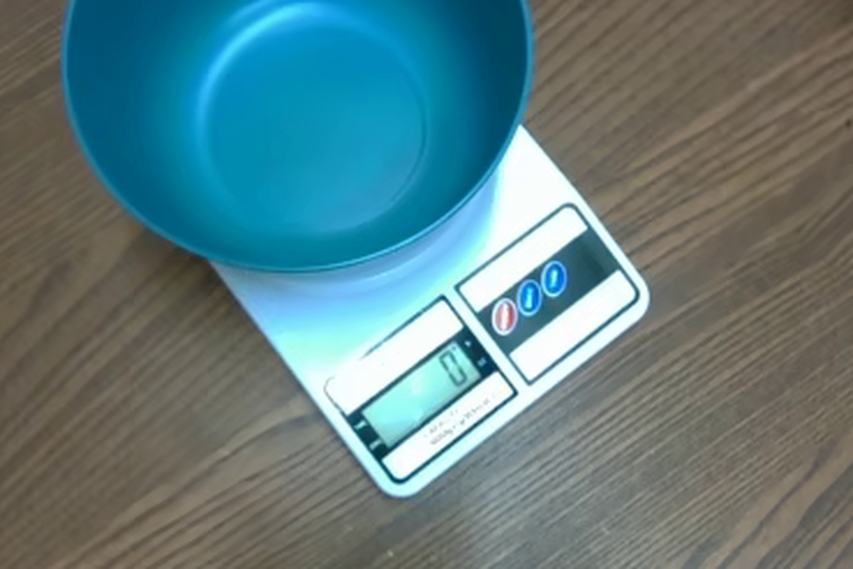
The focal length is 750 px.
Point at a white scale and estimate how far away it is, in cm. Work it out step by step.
Pixel: (426, 336)
Edge pixels: (306, 387), (573, 188)
Size in pixels = sqrt((573 - 306)**2 + (387 - 188)**2) = 333 px
Real size ~ 15.2 cm
Distance from the camera = focal length * real size / size in pixels = 750 * 15.2 / 333 = 34.2 cm
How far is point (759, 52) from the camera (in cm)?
38.3
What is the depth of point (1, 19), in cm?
38.0
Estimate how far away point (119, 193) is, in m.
0.26
